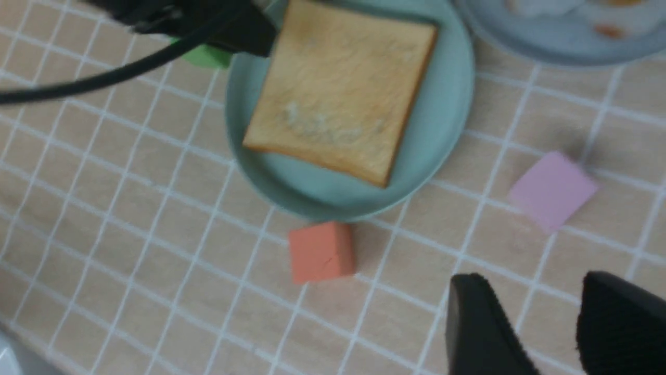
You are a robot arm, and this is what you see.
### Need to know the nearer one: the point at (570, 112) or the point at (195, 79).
the point at (570, 112)

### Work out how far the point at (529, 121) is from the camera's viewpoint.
317 millimeters

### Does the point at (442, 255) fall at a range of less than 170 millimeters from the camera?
no

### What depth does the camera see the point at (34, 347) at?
412 millimeters

